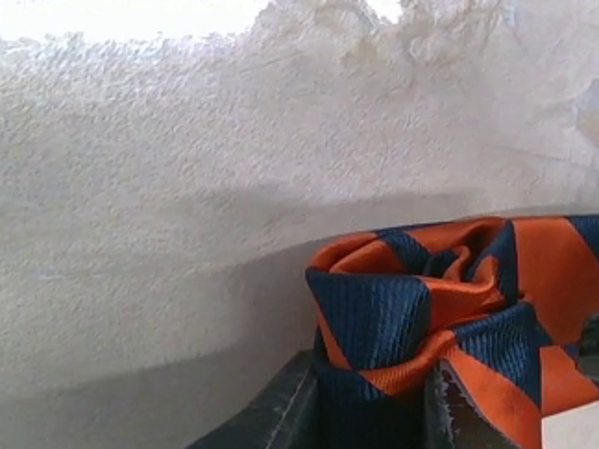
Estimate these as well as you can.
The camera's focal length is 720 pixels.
pixel (x=213, y=85) z distance from camera = 14.8 cm
pixel (x=505, y=6) depth estimate = 17.2 cm
depth of pixel (x=391, y=8) = 16.1 cm
pixel (x=479, y=194) z distance from camera = 17.7 cm
lens-to-pixel (x=119, y=98) distance = 14.2 cm
pixel (x=574, y=32) range from camera = 18.1 cm
pixel (x=426, y=34) to pixel (x=505, y=6) straight line = 2.4 cm
